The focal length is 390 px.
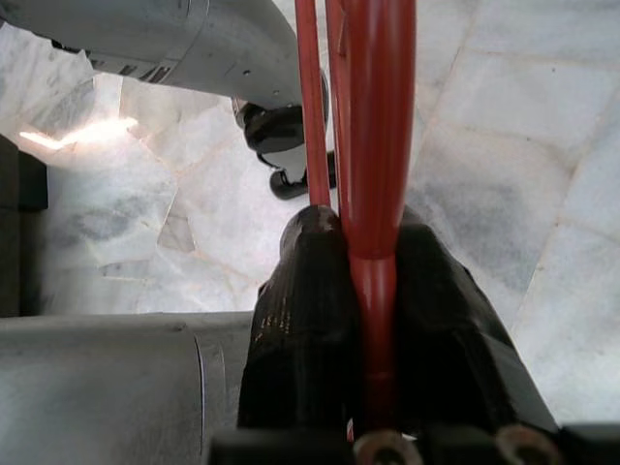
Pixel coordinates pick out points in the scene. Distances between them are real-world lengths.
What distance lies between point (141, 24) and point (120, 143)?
815 mm

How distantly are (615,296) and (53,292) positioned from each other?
3.822 feet

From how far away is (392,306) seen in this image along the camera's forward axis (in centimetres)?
6.2

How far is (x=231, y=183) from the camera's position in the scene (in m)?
0.84

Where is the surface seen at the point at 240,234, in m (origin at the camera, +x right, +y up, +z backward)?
(-0.149, -0.017, -0.822)

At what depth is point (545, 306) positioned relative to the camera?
0.64 meters

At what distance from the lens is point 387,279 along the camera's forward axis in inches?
2.46

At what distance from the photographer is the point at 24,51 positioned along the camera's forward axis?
107.9 centimetres

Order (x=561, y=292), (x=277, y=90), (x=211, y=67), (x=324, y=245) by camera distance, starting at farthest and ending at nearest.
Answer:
(x=561, y=292), (x=277, y=90), (x=211, y=67), (x=324, y=245)

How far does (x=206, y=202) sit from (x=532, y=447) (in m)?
0.85

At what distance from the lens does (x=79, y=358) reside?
150 mm

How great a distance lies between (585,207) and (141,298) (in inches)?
35.18

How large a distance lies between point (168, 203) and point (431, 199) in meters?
0.58

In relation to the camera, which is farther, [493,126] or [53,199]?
[53,199]

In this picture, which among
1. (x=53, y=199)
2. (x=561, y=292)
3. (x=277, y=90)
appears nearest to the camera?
(x=277, y=90)

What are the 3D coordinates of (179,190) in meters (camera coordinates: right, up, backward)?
(-0.299, 0.082, -0.884)

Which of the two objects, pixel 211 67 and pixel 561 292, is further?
pixel 561 292

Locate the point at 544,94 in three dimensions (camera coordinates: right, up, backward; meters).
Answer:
(0.410, 0.232, -0.680)

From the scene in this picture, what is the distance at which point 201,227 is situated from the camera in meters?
0.86

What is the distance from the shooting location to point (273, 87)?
1.123 ft

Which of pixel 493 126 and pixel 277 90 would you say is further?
pixel 493 126

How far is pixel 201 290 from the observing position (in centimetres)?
83.8

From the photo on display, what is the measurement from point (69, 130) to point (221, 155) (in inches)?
18.04
